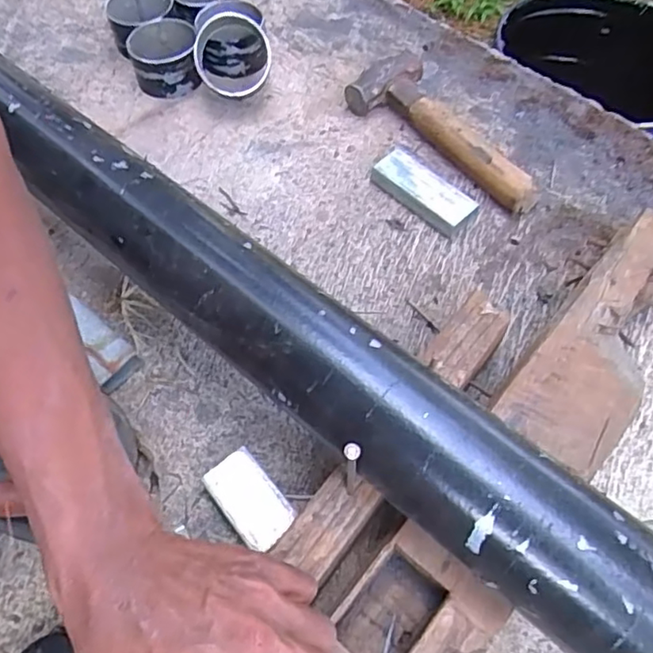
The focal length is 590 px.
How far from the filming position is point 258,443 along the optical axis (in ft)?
1.425

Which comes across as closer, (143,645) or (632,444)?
(143,645)

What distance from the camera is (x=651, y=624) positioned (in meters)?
0.257

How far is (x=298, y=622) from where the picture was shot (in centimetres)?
27.4

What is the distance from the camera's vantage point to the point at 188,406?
45.0 cm

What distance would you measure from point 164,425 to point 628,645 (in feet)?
1.044

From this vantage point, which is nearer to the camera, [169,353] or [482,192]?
[169,353]

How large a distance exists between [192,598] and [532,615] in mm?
161

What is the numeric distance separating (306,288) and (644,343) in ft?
0.946

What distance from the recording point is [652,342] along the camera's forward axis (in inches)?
18.43

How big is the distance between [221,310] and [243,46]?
0.376 metres

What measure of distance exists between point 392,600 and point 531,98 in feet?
1.597

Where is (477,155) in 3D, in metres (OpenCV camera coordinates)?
(0.137, -0.156, 0.534)

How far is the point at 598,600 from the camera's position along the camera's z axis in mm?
266

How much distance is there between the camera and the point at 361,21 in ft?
2.183

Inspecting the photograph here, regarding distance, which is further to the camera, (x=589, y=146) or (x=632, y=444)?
(x=589, y=146)

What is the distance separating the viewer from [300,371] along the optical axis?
1.080ft

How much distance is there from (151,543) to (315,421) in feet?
0.354

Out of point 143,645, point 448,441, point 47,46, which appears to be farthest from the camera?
point 47,46

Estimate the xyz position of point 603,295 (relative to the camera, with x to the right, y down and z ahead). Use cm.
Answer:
(19.6, -2.2, 42.0)

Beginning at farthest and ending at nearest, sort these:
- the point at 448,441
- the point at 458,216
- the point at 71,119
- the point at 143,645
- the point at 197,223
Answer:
the point at 458,216
the point at 71,119
the point at 197,223
the point at 448,441
the point at 143,645

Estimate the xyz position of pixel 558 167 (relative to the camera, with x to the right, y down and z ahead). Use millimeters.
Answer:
(219, -150, 557)

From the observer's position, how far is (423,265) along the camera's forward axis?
51.1 centimetres
